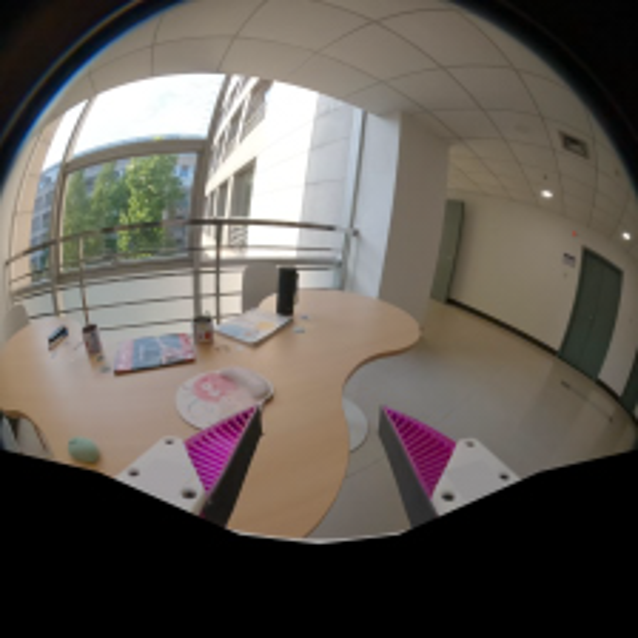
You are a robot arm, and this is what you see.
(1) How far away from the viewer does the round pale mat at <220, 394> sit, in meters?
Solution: 0.562 meters.
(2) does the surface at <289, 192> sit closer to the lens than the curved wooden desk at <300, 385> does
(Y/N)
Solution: N.
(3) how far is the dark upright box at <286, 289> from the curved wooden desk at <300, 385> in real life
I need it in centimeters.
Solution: 53.3 centimeters.
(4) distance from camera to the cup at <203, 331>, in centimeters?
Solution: 75.2 centimeters.
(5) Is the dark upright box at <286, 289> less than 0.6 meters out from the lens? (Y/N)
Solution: N.
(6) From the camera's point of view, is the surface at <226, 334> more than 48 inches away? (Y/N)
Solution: N.
